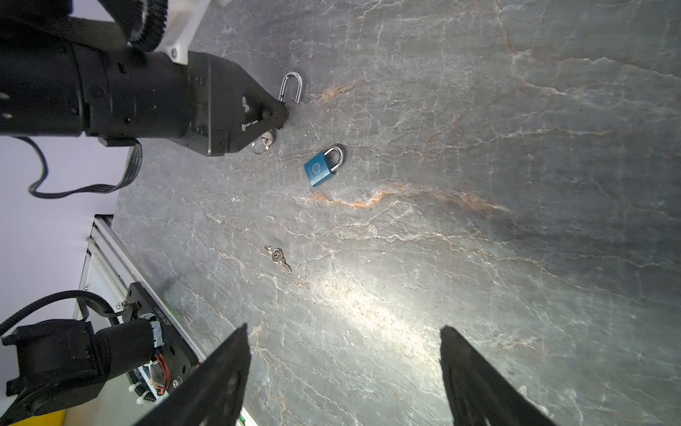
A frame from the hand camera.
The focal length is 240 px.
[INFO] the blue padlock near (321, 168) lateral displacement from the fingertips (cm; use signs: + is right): -2.0
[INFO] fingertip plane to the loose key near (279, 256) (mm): 152
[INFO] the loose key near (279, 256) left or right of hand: left
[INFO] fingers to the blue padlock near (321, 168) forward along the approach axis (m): 0.162
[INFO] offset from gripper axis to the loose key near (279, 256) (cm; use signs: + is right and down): (-6.9, 8.0)
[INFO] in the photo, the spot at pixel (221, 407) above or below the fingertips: below
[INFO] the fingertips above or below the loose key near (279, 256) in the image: below
